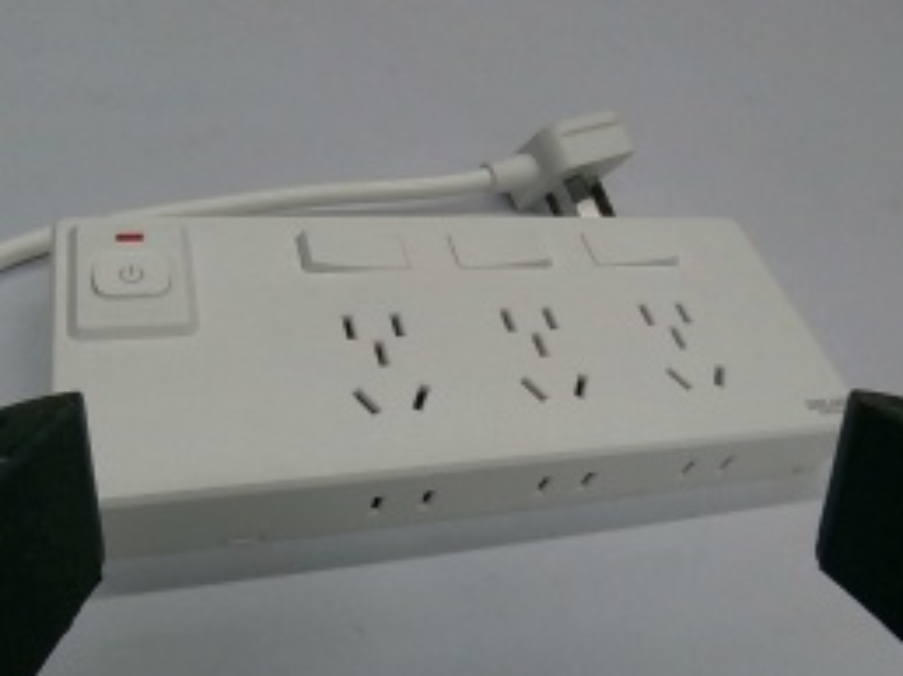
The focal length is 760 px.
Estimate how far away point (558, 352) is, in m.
0.202
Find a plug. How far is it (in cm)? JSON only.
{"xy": [554, 169], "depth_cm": 24.6}
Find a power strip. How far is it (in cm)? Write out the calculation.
Position in the image: (344, 373)
Edges: (54, 387), (841, 387)
Span in the image = 841 - 54 = 787 px
Physical span ≈ 20.7 cm
Depth = focal length * physical span / span in the image = 760 * 20.7 / 787 = 20.0 cm
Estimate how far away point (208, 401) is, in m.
0.171
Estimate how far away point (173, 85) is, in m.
0.271
